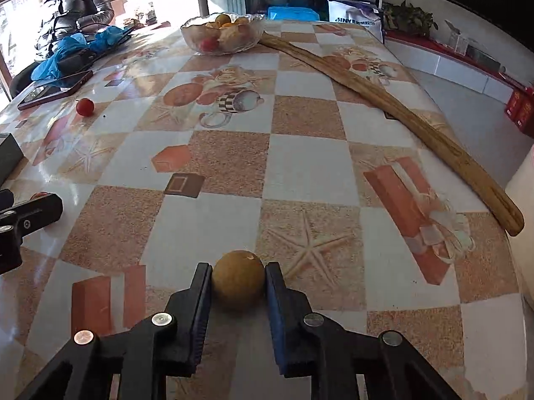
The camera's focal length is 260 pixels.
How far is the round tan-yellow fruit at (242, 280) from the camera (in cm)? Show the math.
Actual size ~ 2.2 cm
Endpoints: (212, 280), (265, 280)
Size in the image = 265 - 212 = 53 px
Depth = focal length * actual size / size in the image = 260 * 2.2 / 53 = 10.8 cm
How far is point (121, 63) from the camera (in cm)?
35.9
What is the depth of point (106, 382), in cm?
5.6
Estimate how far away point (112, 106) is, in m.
0.260
